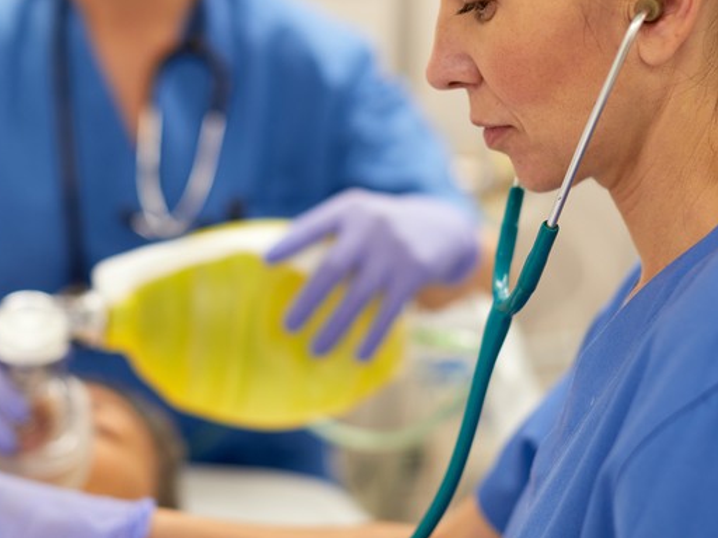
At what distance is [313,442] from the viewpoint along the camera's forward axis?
69.5 inches

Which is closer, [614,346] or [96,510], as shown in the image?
[614,346]

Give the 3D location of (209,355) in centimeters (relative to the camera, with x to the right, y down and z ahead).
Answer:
(-18, 10, 144)

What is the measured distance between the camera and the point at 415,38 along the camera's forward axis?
2.48m

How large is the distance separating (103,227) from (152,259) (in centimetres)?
36

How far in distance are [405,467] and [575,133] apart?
156 cm

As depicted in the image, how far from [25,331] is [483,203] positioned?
1272 millimetres

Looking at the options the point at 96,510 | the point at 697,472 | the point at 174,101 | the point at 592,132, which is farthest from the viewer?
the point at 174,101

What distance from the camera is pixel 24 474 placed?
128 centimetres

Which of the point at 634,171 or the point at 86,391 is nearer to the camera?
the point at 634,171

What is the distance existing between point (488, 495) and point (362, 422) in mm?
1240

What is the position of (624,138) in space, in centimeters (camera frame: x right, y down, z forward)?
(18, -9, 82)

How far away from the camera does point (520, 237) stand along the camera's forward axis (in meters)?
1.16

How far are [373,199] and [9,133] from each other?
55cm

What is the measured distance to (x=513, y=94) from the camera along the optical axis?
811mm

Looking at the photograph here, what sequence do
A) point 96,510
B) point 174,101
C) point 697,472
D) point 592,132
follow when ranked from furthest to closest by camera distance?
point 174,101, point 96,510, point 592,132, point 697,472

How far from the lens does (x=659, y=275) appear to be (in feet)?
2.72

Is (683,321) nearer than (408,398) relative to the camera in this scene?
Yes

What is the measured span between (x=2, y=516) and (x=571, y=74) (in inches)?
25.1

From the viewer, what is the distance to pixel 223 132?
1.69 metres

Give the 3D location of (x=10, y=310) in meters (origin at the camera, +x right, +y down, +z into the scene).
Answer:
(-0.36, 0.04, 1.23)

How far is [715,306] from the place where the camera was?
2.30ft

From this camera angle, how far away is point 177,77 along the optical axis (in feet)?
5.58
